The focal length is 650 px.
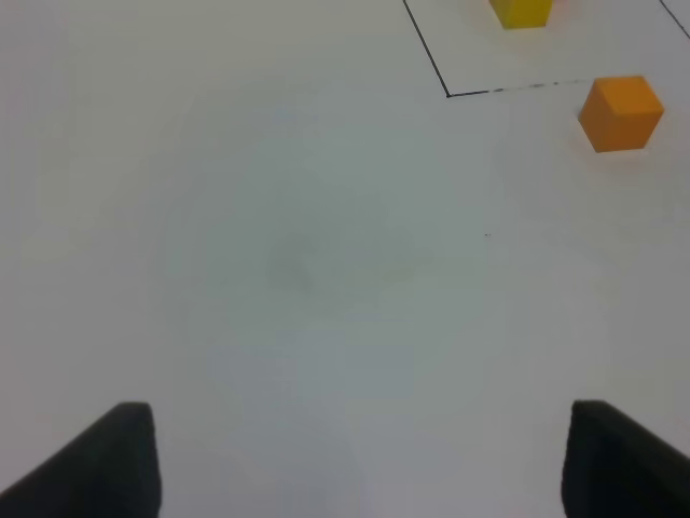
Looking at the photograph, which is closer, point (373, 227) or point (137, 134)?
point (373, 227)

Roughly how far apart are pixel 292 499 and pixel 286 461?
0.020 metres

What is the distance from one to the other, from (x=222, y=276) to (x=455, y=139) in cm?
20.6

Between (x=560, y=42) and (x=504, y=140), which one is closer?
(x=504, y=140)

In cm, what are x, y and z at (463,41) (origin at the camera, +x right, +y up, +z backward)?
(10.3, 18.5, -57.0)

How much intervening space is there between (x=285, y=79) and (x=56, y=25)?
0.216 m

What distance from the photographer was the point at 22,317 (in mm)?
407

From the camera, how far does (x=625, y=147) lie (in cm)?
48.9

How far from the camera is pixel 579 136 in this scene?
50.1cm

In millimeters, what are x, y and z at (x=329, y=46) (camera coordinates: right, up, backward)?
(-13, 179, -565)

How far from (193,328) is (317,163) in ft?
0.517

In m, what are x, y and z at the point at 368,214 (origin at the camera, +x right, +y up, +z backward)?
(0.017, 0.029, -0.456)

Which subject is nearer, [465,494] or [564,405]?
[465,494]

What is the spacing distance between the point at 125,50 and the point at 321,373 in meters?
0.347

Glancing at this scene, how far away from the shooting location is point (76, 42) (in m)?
0.568

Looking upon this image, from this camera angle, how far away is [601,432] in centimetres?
10.7

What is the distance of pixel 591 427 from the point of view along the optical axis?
0.109 metres

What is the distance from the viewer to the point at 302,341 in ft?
1.304

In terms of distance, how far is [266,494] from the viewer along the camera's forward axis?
0.344 m

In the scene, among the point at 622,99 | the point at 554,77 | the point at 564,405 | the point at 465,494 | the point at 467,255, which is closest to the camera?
the point at 465,494

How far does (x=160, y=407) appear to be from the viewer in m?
0.372

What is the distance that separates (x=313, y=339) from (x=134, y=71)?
0.294 meters

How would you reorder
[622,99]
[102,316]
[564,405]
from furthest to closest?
[622,99]
[102,316]
[564,405]
